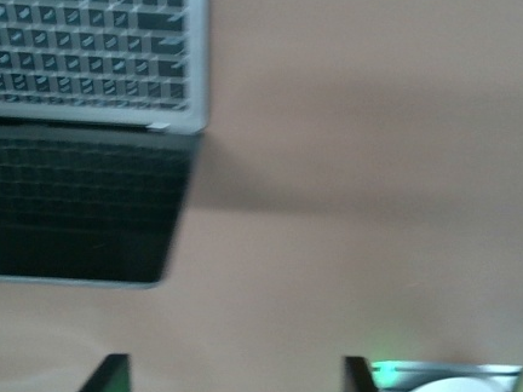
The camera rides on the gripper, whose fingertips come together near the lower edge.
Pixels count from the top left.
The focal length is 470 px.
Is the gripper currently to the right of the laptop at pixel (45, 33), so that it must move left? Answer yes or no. yes
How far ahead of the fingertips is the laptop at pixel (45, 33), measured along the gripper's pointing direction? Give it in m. 0.236 meters
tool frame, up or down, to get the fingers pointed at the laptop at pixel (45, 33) up
